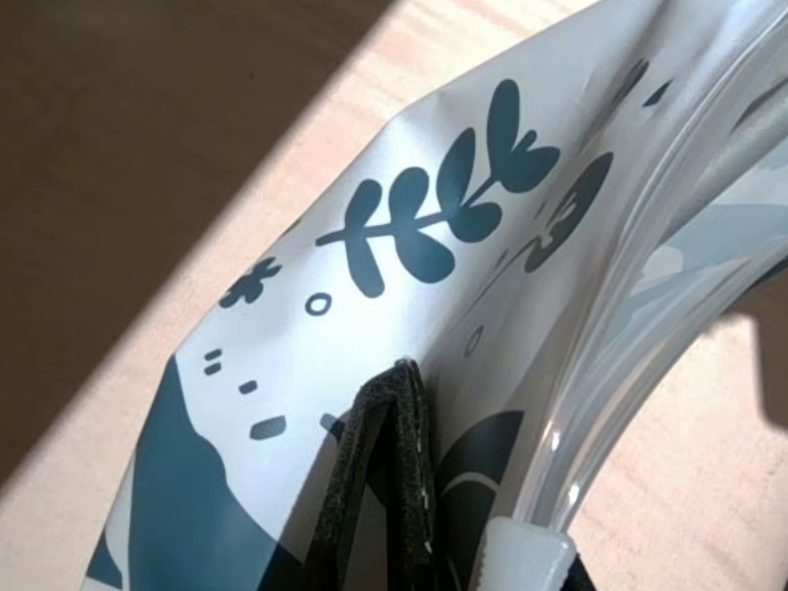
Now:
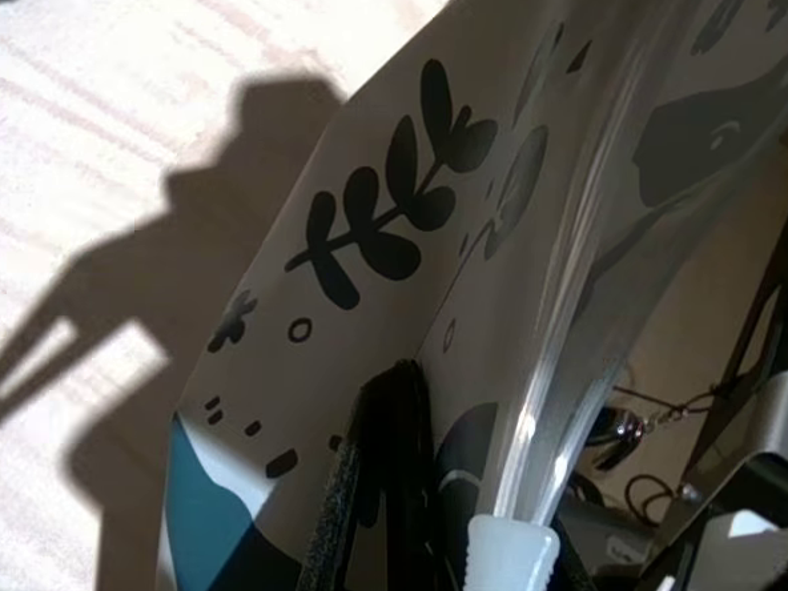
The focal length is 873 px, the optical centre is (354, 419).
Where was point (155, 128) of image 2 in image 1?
hidden
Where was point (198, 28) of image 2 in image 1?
hidden
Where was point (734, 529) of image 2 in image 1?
out of view
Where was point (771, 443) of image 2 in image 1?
out of view
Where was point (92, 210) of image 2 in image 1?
hidden
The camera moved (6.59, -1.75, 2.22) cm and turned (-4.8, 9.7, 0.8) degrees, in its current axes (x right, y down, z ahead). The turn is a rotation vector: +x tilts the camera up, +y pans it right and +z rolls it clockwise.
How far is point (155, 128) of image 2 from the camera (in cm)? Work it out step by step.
Match in image 1: hidden, so can't triangulate
Depth ≈ 25.5 cm
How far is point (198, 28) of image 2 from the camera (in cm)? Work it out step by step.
Match in image 1: hidden, so can't triangulate
Depth ≈ 26.9 cm
